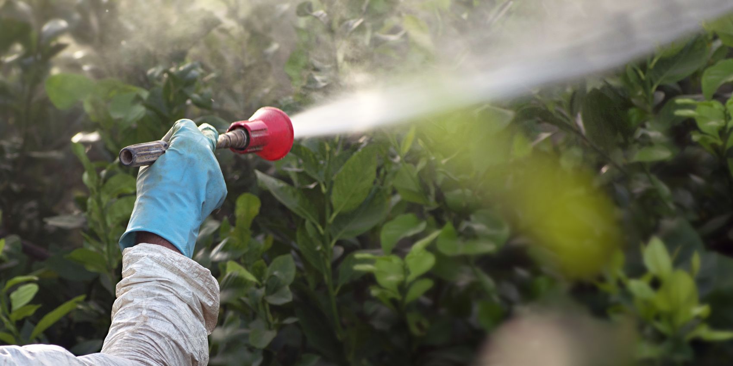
**Question:** I'm curious how wide the blue rubber glove @ x=178, y=188 is. Measure in m.
**Answer:** About 0.11 m across.

**Question:** What width must the gripper clear to close on the green leaf @ x=354, y=181 in m?
**Answer:** It's about 0.06 m across.

**Question:** Tell me how long the cuff of glove @ x=161, y=232 is, end to end. Measure in m.
**Answer:** Somewhere around 0.09 m.

**Question:** How far does the metal pipe handle extend at its longest in m?
**Answer:** Roughly 0.16 m at its longest.

**Question:** Quick question, how long is the green leaf @ x=354, y=181 in m?
**Answer:** My estimate is 0.12 m.

